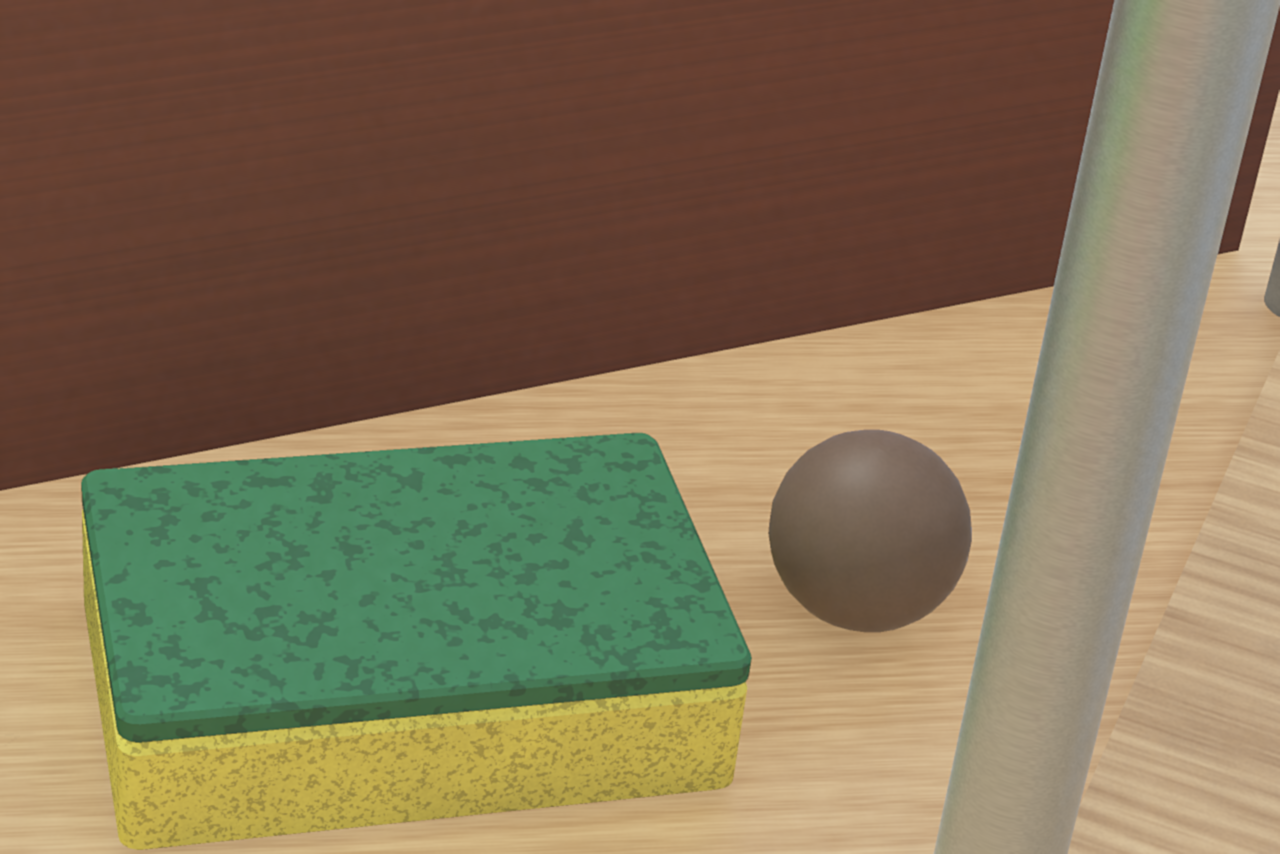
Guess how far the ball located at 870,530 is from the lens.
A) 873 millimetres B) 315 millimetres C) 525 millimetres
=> C) 525 millimetres
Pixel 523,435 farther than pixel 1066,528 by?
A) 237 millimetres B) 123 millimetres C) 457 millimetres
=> A) 237 millimetres
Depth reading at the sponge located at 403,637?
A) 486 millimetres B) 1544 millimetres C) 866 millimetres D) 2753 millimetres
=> A) 486 millimetres
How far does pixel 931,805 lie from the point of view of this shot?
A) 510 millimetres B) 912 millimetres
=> A) 510 millimetres
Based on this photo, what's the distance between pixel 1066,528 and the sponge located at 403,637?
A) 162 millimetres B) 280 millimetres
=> A) 162 millimetres
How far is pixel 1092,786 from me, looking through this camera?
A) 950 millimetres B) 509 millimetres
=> B) 509 millimetres
